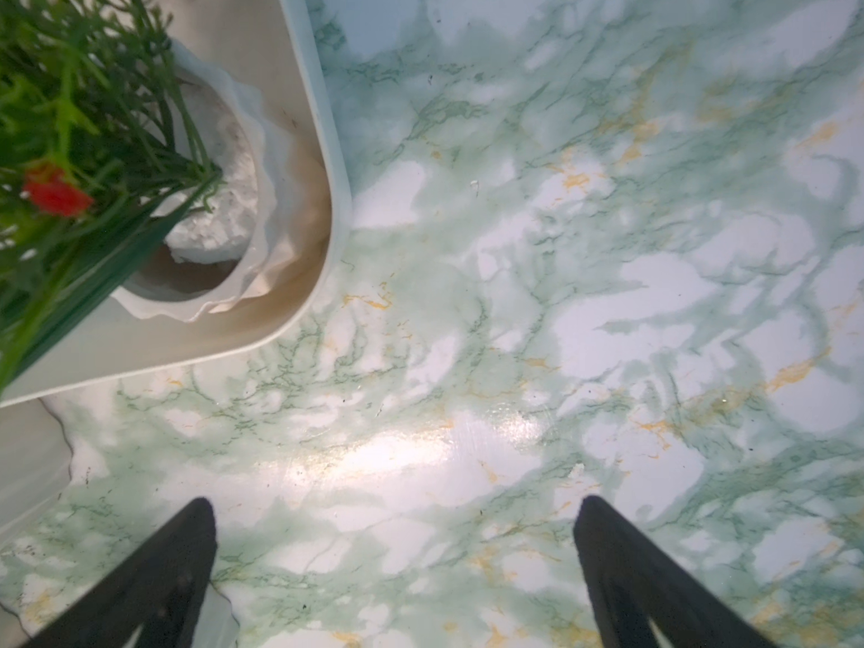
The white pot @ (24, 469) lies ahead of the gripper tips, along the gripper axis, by 9 cm.
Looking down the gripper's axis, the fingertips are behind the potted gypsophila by 1 cm.
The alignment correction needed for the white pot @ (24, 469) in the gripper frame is 21 cm to the left and 8 cm down.
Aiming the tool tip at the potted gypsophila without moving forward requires 7 cm to the left and 8 cm up.
